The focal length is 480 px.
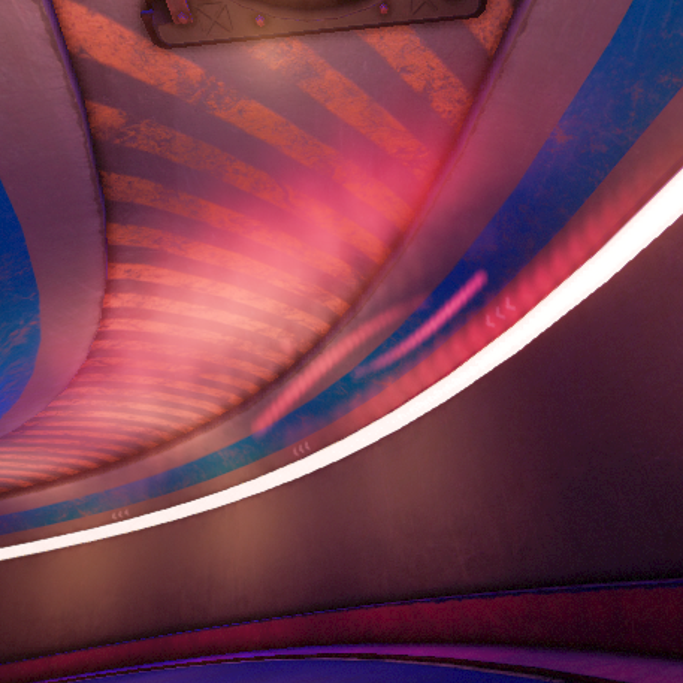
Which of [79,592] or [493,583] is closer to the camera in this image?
[493,583]

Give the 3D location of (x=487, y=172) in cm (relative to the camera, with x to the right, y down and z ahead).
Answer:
(361, -412, 1138)

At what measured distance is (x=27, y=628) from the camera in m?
33.4

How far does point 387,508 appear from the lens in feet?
64.9

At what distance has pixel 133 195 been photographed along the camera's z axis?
40.4 feet

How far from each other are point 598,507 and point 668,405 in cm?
324

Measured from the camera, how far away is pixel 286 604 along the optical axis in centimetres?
2417

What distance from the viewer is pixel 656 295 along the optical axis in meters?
9.44

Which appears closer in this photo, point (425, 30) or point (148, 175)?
point (425, 30)

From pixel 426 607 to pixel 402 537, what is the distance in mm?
2905

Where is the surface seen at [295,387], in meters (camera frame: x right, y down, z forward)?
(-2.04, 2.17, 22.56)

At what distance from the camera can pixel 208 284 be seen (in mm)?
16549

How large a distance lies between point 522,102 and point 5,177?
1038cm

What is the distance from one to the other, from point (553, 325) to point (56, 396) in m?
19.2

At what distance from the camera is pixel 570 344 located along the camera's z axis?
39.1ft

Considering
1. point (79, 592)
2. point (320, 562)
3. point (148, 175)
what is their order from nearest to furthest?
point (148, 175), point (320, 562), point (79, 592)

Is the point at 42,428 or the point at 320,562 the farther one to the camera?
the point at 42,428

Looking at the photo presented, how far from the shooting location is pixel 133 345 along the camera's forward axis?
19467mm

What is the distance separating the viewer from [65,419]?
1001 inches

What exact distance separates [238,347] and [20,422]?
1009 centimetres

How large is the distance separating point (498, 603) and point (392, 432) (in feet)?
26.3

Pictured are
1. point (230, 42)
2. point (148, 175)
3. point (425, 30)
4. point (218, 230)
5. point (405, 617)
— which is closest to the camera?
point (230, 42)

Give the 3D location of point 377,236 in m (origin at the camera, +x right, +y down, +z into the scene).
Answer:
(1.18, -3.24, 14.79)
